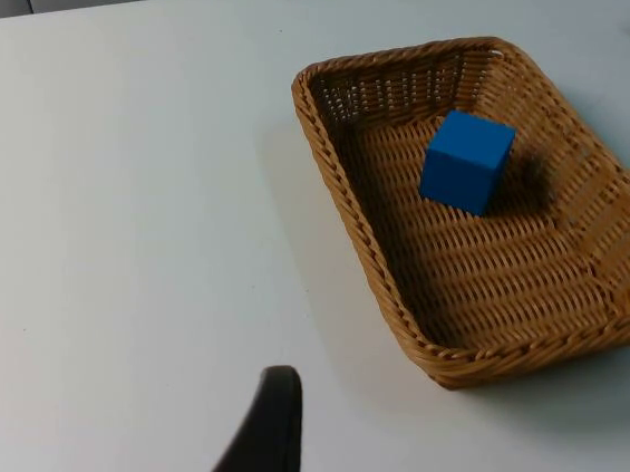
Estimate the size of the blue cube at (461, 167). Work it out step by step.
Actual span ~ 6.8 cm
Endpoints: (449, 204), (479, 119)
Apparent span = sqrt((479 - 449)**2 + (204 - 119)**2) = 90 px
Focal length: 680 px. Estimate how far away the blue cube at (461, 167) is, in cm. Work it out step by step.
Depth = focal length * actual span / apparent span = 680 * 6.8 / 90 = 51.4 cm
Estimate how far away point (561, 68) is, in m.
0.67
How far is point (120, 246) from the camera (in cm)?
52.9
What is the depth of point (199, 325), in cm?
47.8
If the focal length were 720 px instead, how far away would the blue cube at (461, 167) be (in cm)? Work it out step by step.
Depth = focal length * actual span / apparent span = 720 * 6.8 / 90 = 54.4 cm
